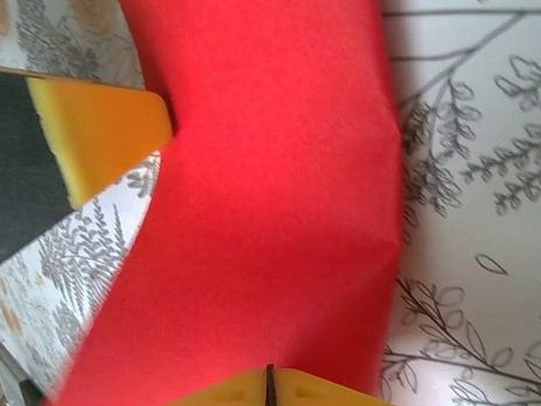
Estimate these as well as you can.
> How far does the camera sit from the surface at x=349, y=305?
0.103 m.
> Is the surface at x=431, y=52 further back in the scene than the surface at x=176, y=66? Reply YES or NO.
NO.
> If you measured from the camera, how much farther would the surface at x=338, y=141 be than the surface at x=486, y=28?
0.022 m.
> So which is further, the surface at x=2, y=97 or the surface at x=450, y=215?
The surface at x=2, y=97.
